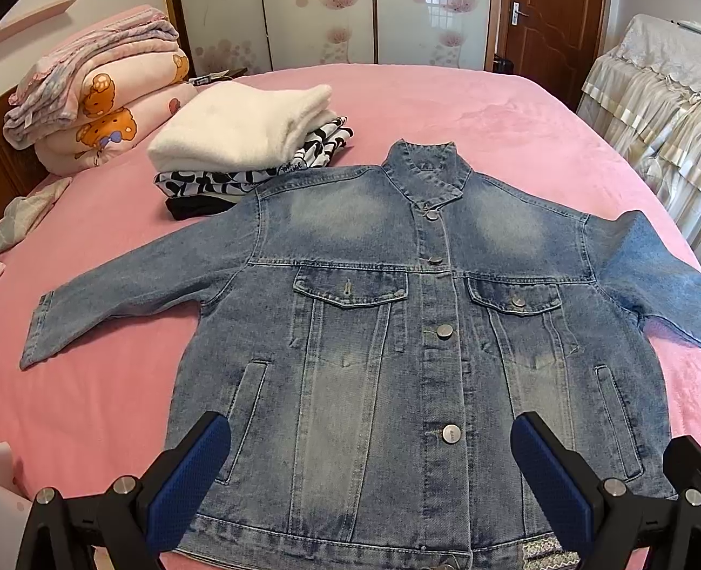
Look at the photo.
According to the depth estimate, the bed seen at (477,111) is 80.1 cm from the camera.
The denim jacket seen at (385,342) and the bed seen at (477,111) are 80.1 cm apart.
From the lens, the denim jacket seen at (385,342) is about 32.3 cm away.
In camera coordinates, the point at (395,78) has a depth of 107.0 cm.
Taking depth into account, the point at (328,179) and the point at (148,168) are 56.7 cm apart.
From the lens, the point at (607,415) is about 24.0 cm away.
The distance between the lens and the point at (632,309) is 31.7 cm.
